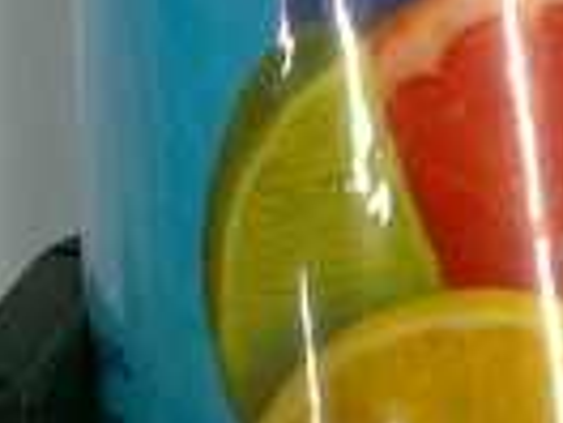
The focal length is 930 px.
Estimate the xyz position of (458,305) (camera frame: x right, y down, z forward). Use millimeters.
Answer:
(13, 7, 65)

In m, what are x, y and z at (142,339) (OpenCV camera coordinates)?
(-0.011, 0.010, 0.075)

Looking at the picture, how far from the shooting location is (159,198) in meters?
0.074

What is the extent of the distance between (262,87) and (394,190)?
13 millimetres

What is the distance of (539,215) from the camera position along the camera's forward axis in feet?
0.214

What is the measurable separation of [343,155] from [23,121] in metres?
0.109

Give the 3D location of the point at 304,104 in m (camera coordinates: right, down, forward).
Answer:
(0.002, -0.008, 0.068)

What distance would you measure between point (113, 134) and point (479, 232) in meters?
0.033

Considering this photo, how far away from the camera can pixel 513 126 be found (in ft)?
0.216

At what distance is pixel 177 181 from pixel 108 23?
0.017 meters

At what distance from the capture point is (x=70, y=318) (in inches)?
3.26

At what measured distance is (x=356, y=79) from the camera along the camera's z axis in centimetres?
6.8

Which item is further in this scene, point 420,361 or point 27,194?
point 27,194

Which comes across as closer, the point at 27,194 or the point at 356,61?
the point at 356,61

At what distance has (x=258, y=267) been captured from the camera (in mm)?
69

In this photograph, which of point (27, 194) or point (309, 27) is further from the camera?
point (27, 194)

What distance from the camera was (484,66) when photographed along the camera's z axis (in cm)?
6.6

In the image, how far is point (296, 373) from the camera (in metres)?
0.067

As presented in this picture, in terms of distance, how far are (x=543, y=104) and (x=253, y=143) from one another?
2.1cm

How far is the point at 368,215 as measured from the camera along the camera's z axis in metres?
0.067

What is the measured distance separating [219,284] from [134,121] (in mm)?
16
